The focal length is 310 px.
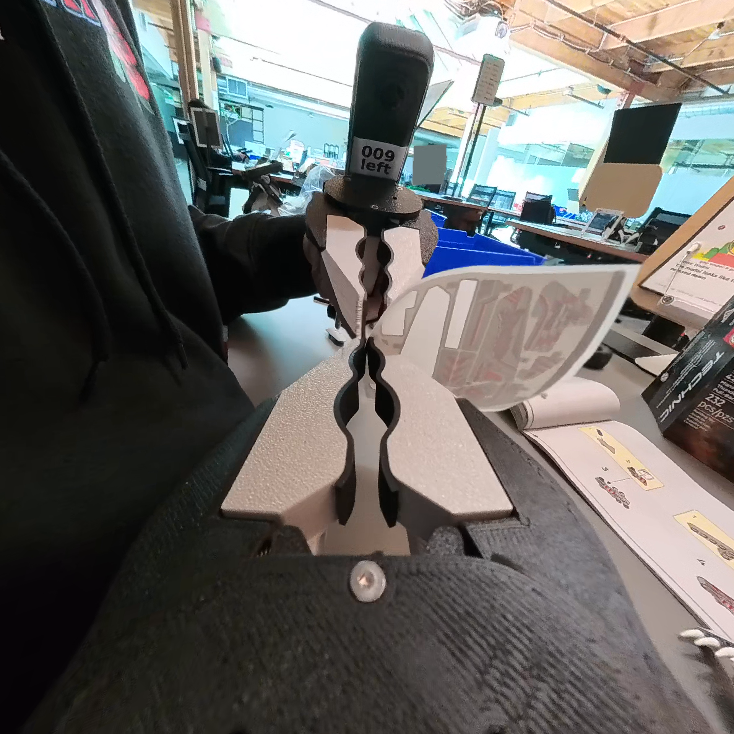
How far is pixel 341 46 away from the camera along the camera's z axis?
15.256ft

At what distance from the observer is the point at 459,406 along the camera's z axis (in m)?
0.093

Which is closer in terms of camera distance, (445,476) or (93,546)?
(445,476)

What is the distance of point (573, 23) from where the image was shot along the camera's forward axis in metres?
4.630

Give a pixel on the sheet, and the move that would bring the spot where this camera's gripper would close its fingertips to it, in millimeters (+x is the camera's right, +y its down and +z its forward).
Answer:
(497, 326), offset (52, -2, -29)

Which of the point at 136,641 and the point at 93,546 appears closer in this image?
the point at 136,641

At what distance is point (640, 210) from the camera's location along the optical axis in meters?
1.590

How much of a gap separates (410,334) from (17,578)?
0.147 m

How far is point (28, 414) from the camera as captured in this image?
0.326 ft

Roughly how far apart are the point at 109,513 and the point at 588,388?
1.306 feet

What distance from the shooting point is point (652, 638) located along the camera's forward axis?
16.4cm

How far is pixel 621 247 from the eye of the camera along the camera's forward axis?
1.662 m

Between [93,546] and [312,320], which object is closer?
[93,546]

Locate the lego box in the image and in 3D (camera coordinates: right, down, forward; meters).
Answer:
[699, 389], at (0.325, 0.022, 0.301)

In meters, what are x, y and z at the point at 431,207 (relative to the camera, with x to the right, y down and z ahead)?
(0.724, -1.779, 3.440)

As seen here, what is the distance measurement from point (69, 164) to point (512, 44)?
22.850ft

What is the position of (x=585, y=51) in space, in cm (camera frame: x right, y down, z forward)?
(343.9, -496.5, 483.9)

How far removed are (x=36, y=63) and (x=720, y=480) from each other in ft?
1.699

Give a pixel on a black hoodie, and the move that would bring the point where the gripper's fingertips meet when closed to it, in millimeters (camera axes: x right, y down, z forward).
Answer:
[80,278], offset (-109, -19, -36)

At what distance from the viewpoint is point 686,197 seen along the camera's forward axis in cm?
471.0
